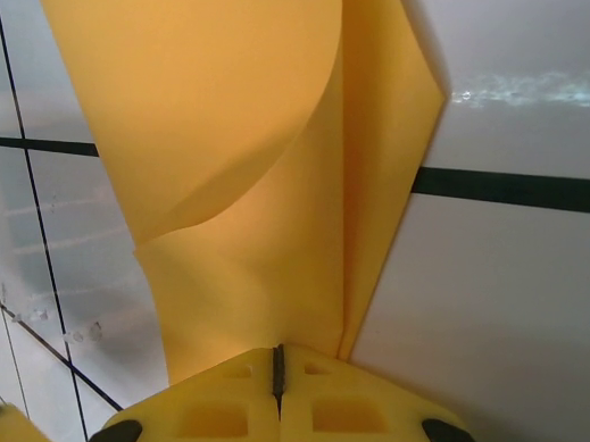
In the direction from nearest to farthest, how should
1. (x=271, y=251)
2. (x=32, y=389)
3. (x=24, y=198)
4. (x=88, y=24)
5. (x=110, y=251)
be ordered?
(x=271, y=251)
(x=88, y=24)
(x=110, y=251)
(x=24, y=198)
(x=32, y=389)

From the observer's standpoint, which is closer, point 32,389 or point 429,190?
point 429,190

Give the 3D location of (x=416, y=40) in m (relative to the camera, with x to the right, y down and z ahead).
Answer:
(0.016, -0.024, 0.060)

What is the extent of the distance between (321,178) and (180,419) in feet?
0.141

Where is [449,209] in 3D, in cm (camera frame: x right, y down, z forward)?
(2.2, -0.2, 6.4)

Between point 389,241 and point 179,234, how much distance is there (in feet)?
0.182

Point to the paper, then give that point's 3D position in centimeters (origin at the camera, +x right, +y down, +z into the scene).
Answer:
(238, 157), at (-1.1, -1.3, 8.9)

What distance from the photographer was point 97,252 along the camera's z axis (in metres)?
0.148

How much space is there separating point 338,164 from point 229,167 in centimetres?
2.8

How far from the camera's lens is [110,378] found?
0.169 metres

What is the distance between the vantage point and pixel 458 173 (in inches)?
2.44

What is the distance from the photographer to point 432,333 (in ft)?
0.235

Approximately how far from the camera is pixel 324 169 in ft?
0.242

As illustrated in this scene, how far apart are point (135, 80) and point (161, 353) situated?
0.080 meters

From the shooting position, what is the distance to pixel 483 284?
64 millimetres

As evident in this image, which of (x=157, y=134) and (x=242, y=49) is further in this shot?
(x=157, y=134)

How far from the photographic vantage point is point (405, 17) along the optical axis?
0.060 m

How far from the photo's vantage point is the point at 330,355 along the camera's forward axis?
0.283 ft
